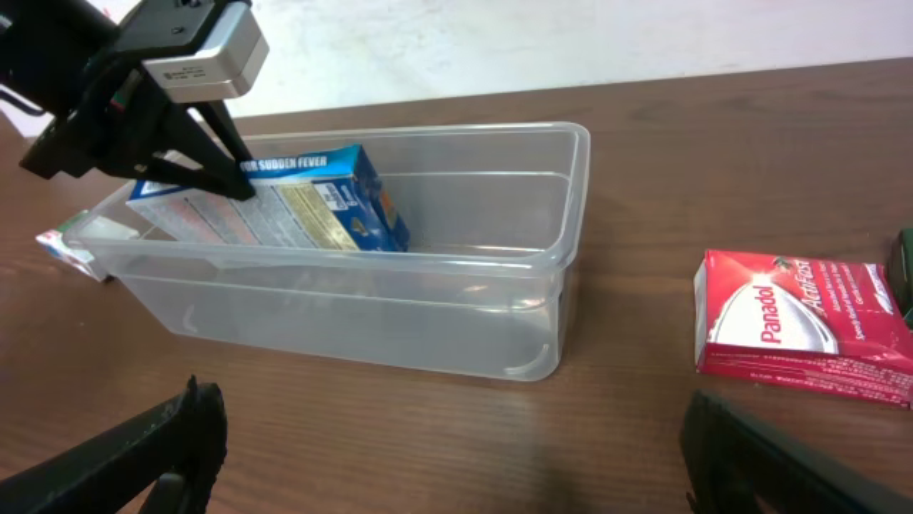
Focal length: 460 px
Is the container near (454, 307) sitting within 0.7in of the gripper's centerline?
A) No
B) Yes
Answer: A
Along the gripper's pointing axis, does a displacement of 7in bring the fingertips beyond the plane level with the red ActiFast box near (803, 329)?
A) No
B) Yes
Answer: B
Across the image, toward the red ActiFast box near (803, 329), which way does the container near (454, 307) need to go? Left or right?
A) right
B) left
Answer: A
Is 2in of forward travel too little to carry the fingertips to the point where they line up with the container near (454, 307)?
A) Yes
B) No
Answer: A
